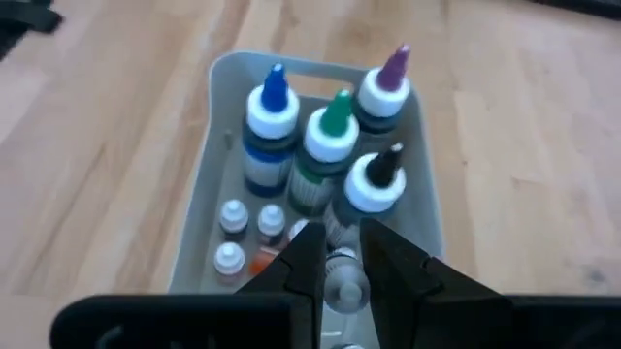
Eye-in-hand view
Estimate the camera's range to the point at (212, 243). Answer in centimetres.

That's 22.4 cm.

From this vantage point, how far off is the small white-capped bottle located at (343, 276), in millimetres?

The small white-capped bottle located at (343, 276) sits about 89 mm away.

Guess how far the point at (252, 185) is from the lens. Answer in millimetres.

229 mm, roughly.

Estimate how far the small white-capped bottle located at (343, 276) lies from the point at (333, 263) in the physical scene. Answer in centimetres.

Just about 0.5 cm.

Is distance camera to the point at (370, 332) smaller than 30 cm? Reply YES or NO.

YES

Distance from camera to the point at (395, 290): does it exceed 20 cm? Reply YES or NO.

NO

